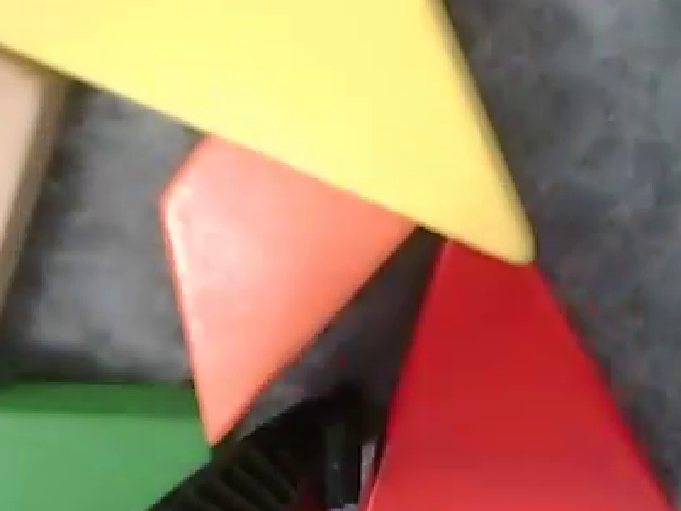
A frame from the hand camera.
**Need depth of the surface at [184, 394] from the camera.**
about 11.5 cm

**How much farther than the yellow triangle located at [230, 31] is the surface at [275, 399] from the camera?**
about 4.0 cm

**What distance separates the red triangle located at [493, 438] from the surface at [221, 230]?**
about 4.8 cm

